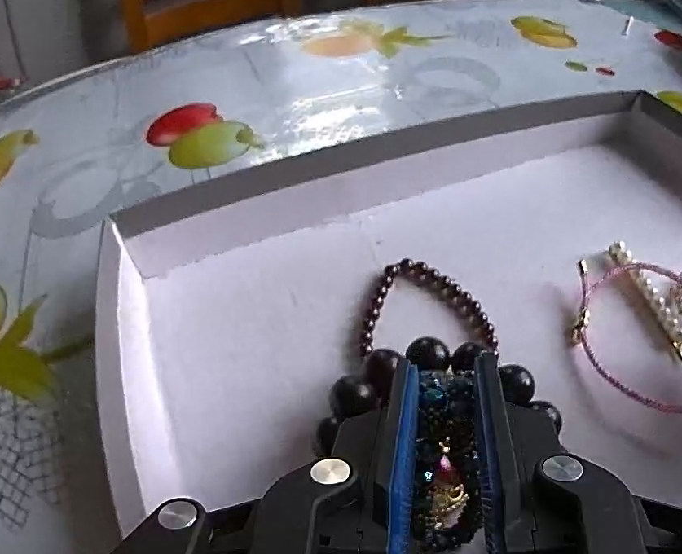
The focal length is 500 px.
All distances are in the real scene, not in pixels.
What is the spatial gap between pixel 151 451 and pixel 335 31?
391 mm

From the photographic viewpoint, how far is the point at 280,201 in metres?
0.216

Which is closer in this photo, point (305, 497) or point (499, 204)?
point (305, 497)

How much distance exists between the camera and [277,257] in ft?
0.713

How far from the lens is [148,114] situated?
33.2cm

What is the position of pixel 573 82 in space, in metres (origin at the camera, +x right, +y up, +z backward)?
(0.174, 0.151, -0.335)

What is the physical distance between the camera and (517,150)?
0.245 metres

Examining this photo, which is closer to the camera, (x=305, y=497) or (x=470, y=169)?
(x=305, y=497)

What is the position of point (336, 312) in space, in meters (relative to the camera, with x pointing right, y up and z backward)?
(-0.002, -0.014, -0.195)

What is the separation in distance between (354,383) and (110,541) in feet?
0.331

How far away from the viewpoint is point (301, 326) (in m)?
0.192

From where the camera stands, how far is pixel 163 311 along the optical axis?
0.659ft

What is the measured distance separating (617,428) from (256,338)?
134mm

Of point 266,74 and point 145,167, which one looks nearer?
point 145,167

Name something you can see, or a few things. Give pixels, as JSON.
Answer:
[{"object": "blue beaded bracelet", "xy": [442, 406]}]

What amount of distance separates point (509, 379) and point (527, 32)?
39.5cm

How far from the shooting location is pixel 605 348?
0.558ft

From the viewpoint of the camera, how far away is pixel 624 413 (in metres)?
0.151
